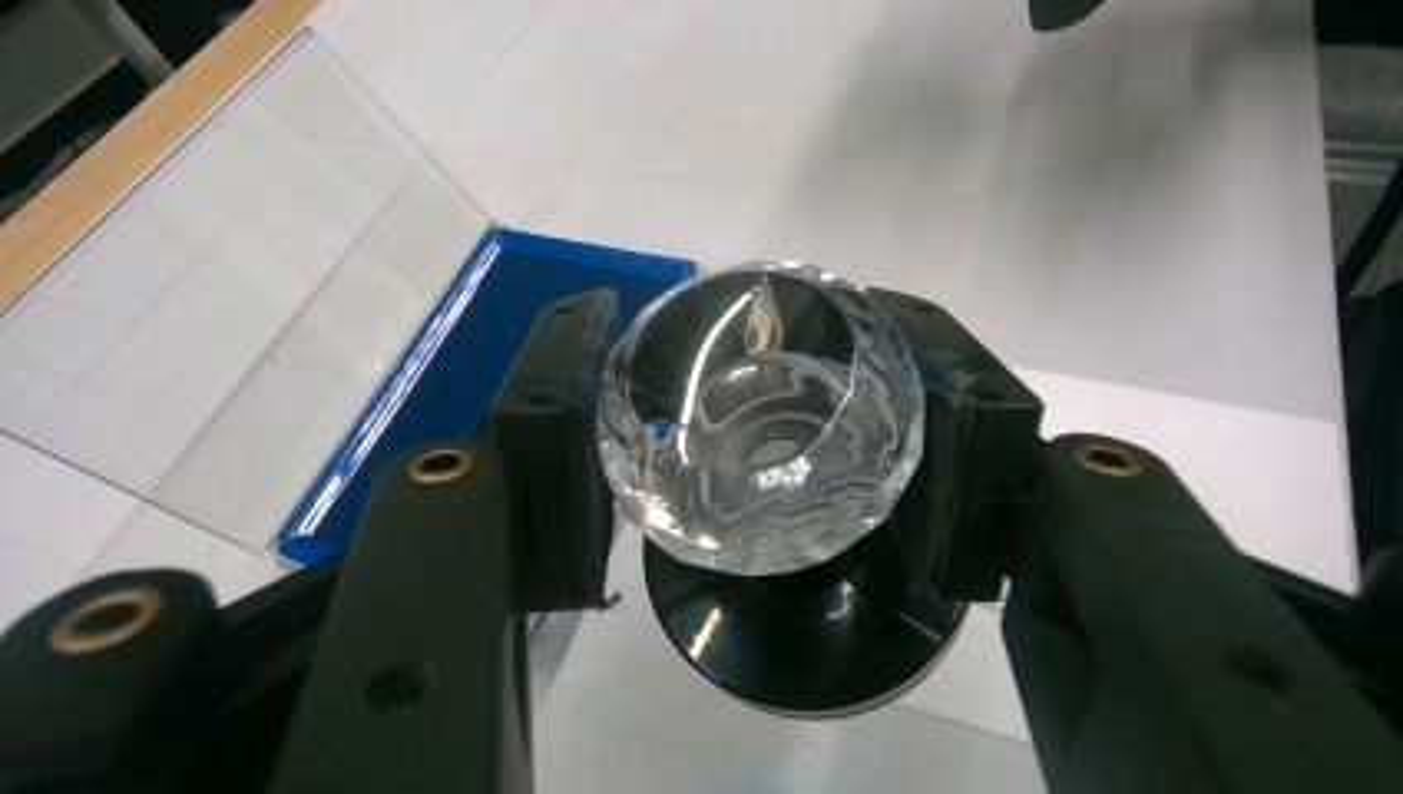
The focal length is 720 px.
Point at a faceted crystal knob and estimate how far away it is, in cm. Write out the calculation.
Location: (762, 401)
Edges: (761, 266), (761, 573)
Size in the image = 573 - 266 = 307 px
Actual size ~ 4.1 cm
Depth = focal length * actual size / size in the image = 720 * 4.1 / 307 = 9.6 cm
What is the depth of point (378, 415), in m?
0.228
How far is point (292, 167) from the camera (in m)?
0.221
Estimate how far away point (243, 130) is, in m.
0.203
